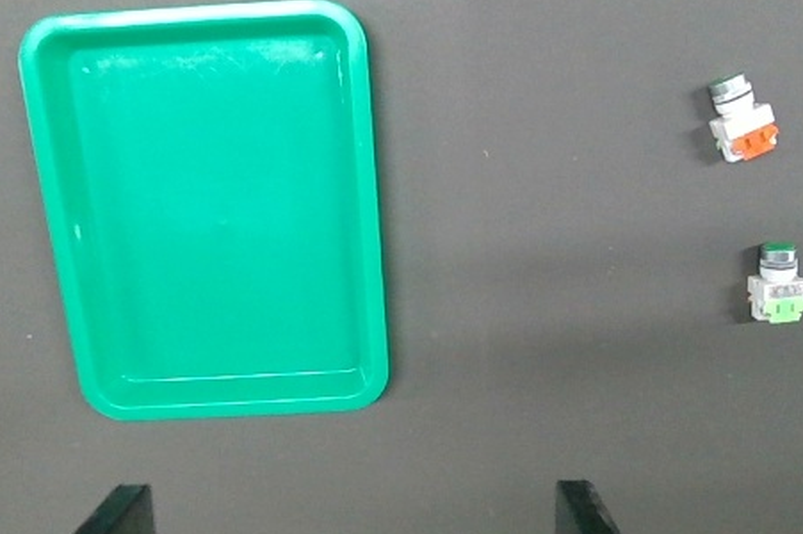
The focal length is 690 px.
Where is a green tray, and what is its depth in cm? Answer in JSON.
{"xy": [203, 145], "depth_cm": 55.5}
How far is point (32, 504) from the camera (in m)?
0.646
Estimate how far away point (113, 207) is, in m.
0.568
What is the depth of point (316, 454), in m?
0.630
